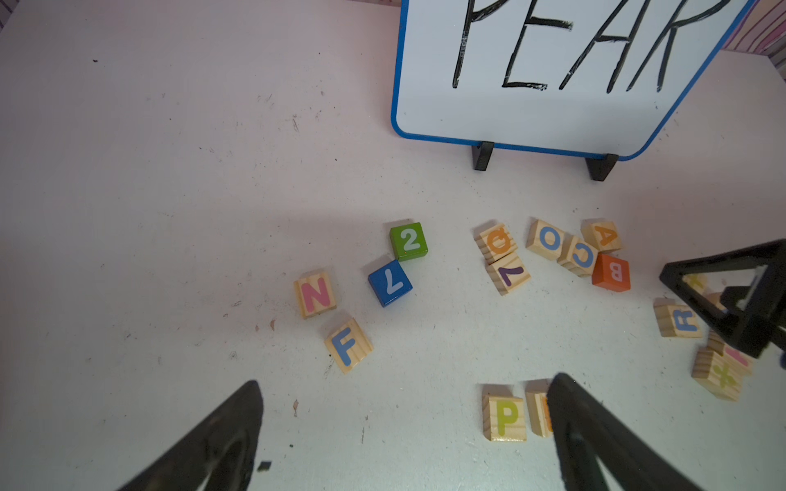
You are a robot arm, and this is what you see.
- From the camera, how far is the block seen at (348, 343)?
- 22.0cm
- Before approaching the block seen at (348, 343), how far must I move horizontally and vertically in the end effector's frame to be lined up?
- left: 3.7cm, then down: 8.0cm
